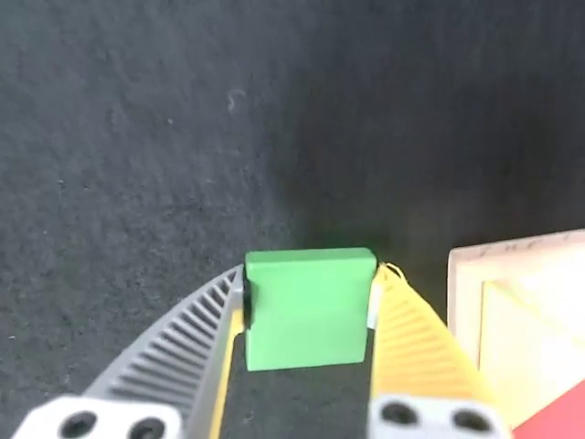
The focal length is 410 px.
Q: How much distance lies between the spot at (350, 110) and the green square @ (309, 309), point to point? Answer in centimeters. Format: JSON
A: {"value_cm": 6.1}
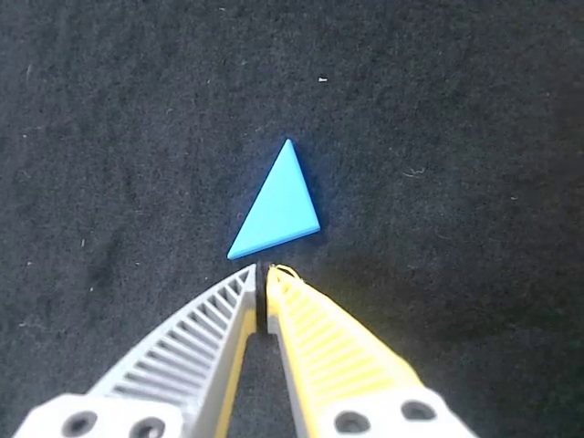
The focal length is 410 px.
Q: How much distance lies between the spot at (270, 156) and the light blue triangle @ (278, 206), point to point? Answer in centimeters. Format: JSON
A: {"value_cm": 2.3}
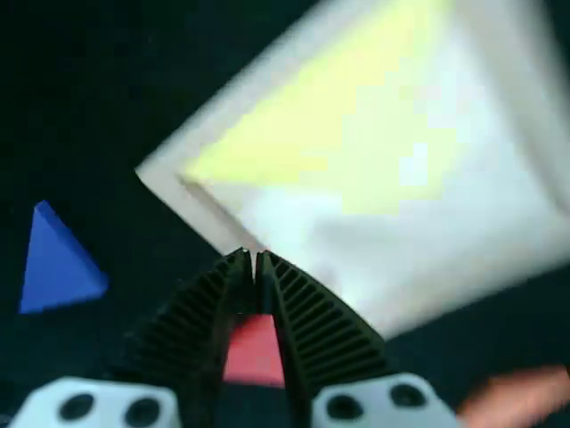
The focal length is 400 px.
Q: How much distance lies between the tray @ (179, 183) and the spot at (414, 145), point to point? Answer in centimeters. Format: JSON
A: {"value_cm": 8.2}
